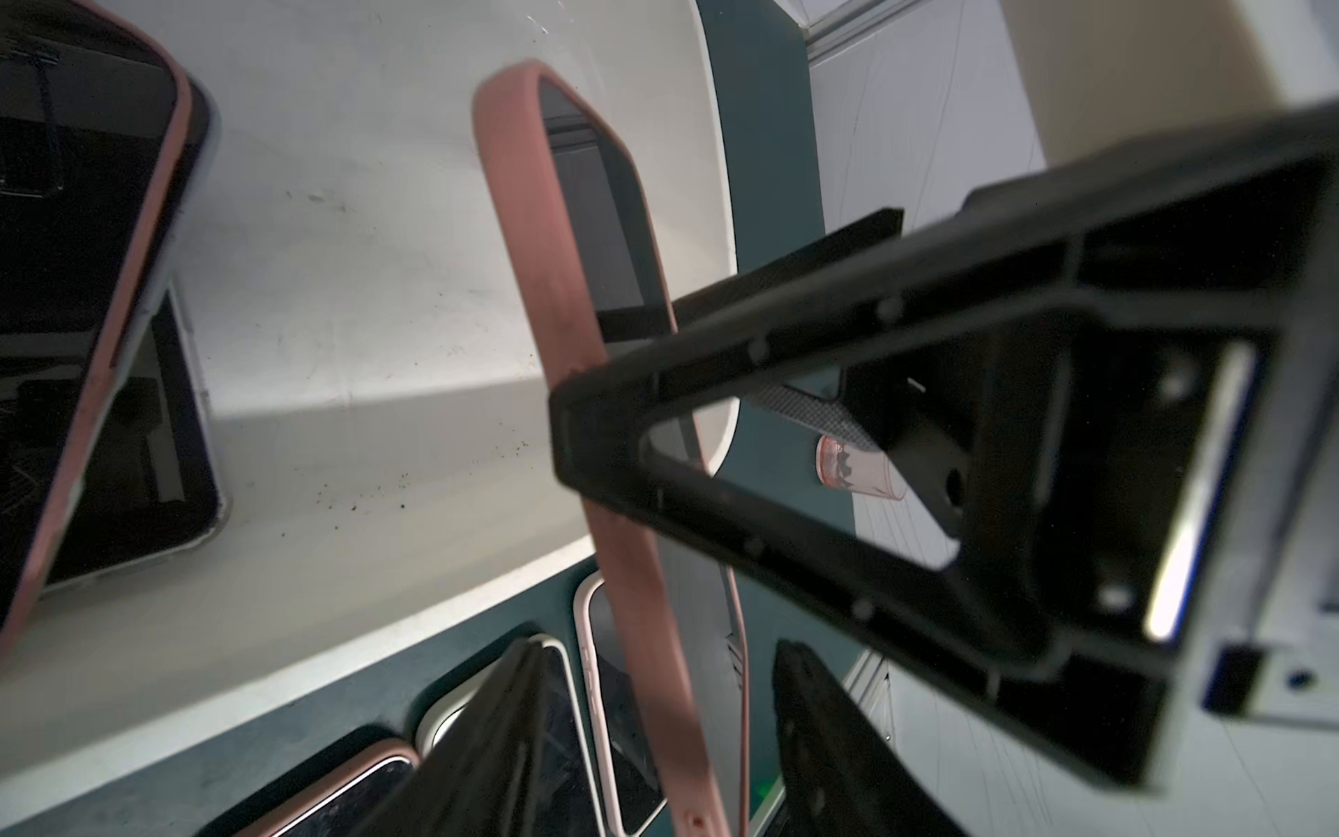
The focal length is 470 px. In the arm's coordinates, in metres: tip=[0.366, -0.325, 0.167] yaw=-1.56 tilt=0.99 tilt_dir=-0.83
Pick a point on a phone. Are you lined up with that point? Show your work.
Phone: at (332, 806)
Where the gripper would land if lowered straight down: (663, 670)
Offset right in the image ≈ -0.017 m
Offset up in the image ≈ -0.074 m
Image right, in the arm's axes = (cos(yaw), sin(yaw)) = (cos(-1.56), sin(-1.56)) = (0.011, -1.000)
Image up, in the arm's axes = (-sin(yaw), cos(yaw)) = (1.000, 0.011)
Move = offset right * image right + offset up * image up = -0.017 * (0.011, -1.000) + (-0.074) * (1.000, 0.011) = (-0.074, 0.016) m
Goal = tip + move = (0.366, -0.325) + (-0.074, 0.016) = (0.292, -0.309) m
Length of the move = sqrt((-0.074)^2 + 0.016^2) = 0.076 m
Lined up (within 0.02 m)? 0.076 >= 0.02, so no
